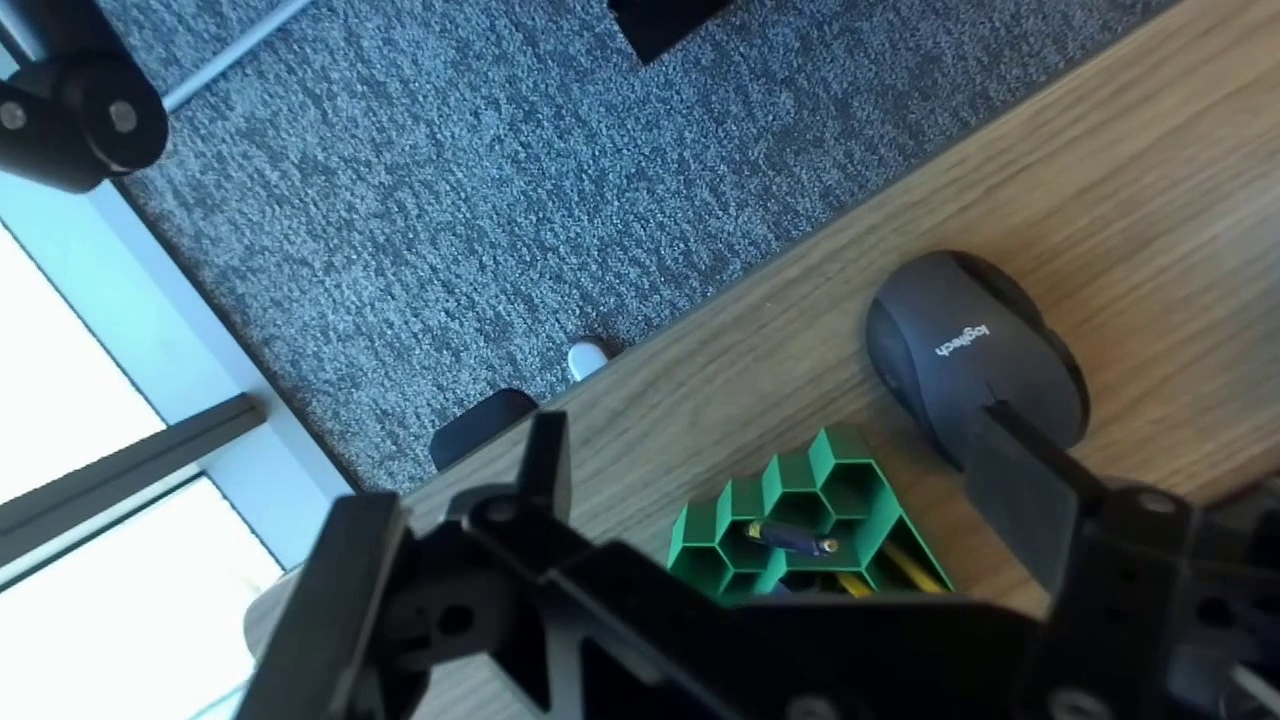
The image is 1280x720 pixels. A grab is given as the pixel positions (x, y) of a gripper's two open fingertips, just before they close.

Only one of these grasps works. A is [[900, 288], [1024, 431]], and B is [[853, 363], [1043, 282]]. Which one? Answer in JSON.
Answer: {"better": "B", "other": "slips"}

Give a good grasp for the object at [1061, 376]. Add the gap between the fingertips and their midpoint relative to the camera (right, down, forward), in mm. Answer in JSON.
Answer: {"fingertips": [[858, 380], [1074, 340]], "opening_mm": 89, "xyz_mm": [140, 1, 316]}

